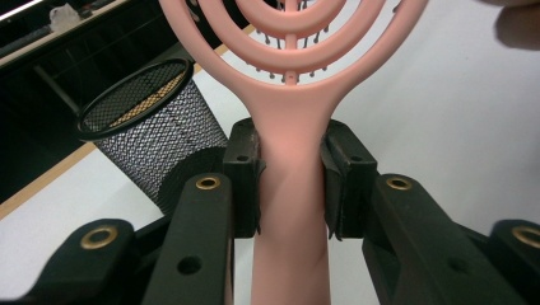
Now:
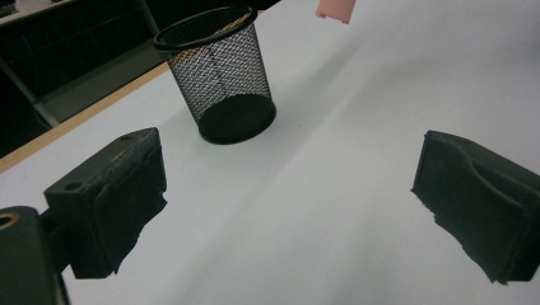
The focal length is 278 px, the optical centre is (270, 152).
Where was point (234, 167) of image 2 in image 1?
hidden
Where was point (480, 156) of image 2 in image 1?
on the gripper
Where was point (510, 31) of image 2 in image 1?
out of view
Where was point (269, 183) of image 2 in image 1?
hidden
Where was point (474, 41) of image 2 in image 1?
[522, 63]
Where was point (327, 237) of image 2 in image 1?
out of view
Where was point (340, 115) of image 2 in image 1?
hidden
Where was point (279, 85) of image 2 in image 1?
hidden
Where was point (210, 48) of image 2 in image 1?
[135, 129]
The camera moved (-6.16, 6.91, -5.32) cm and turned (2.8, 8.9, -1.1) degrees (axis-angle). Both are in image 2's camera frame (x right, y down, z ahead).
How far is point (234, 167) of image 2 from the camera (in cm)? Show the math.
In image 1: hidden, so can't triangulate
Depth by eye ≈ 23.9 cm
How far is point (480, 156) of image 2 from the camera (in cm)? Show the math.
In image 1: it moves with the camera, so can't triangulate
Depth by eye ≈ 7.2 cm
